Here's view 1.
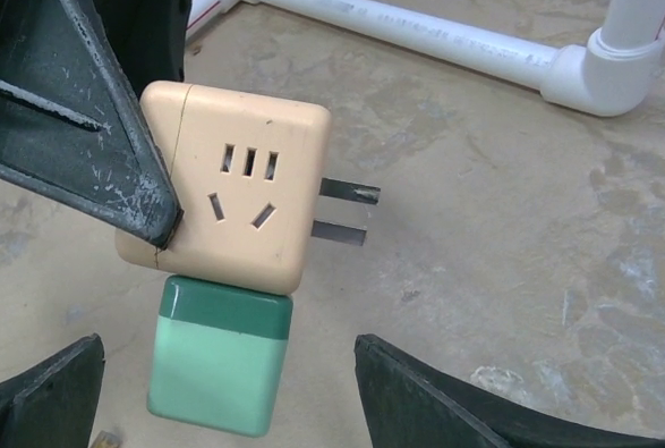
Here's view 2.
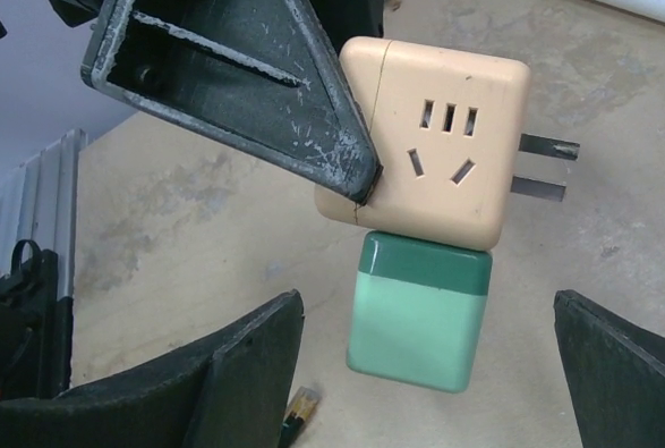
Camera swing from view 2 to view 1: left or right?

right

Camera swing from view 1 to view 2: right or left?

left

